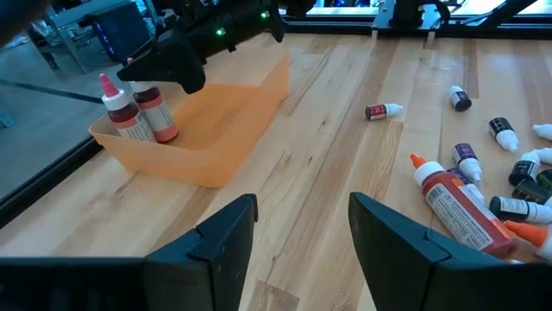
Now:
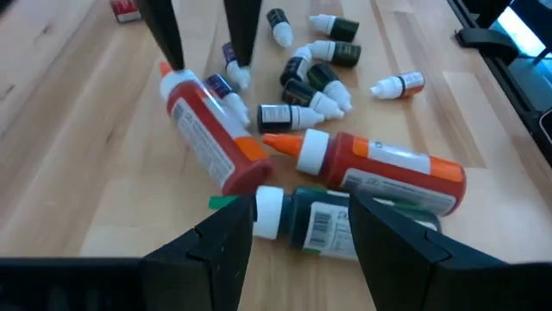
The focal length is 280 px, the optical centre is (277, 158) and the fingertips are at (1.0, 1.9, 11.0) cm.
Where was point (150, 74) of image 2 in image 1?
[395, 158]
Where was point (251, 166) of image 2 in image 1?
[505, 242]
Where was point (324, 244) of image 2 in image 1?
out of view
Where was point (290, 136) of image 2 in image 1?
[533, 227]
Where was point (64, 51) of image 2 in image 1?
[337, 137]
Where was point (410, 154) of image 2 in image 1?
out of view
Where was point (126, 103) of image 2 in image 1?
[382, 176]
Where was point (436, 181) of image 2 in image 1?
out of view
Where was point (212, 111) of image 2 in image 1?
[467, 197]
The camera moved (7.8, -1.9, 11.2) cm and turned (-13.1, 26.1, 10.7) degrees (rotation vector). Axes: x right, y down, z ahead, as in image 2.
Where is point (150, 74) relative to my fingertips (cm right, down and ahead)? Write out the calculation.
Same point in image 1: (395, 158)
Lens distortion: small
Corrected for the turn = (395, 158) rotated by (13.1, -26.1, -10.7) degrees = (255, 85)
Disparity in x = 255 - 150 = 105 px
Pixels from centre = 255 - 277 = -22 px
Depth = (focal length * move right - pixels from centre * move ahead) / disparity = (280 * 7.8 - (-22) * 11.2) / 105 = (2184 - (-246.4)) / 105 = 2430.4 / 105 = 23.1 cm
Right of the camera = (x - centre x) * depth / focal length = (150 - 277) * 23.1 / 280 = -10.5 cm
Down from the camera = (y - centre y) * depth / focal length = (74 - 158) * 23.1 / 280 = -6.9 cm
Offset = (right, down, depth) - fingertips = (-10.5, -6.9, 23.1) - (1.0, 1.9, 11.0) = (-11.5, -8.8, 12.1) cm
Is that point where the fingertips would close? no
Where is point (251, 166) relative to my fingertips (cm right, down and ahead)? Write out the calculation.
Same point in image 1: (505, 242)
Lens distortion: small
Corrected for the turn = (505, 242) rotated by (13.1, -26.1, -10.7) degrees = (343, 142)
Disparity in x = 343 - 251 = 92 px
Pixels from centre = 343 - 277 = 66 px
Depth = (focal length * move right - pixels from centre * move ahead) / disparity = (280 * 7.8 - 66 * 11.2) / 92 = (2184 - 739.2) / 92 = 1444.8 / 92 = 15.7 cm
Right of the camera = (x - centre x) * depth / focal length = (251 - 277) * 15.7 / 280 = -1.5 cm
Down from the camera = (y - centre y) * depth / focal length = (166 - 158) * 15.7 / 280 = 0.4 cm
Offset = (right, down, depth) - fingertips = (-1.5, 0.4, 15.7) - (1.0, 1.9, 11.0) = (-2.5, -1.5, 4.7) cm
Is that point where the fingertips would close? no
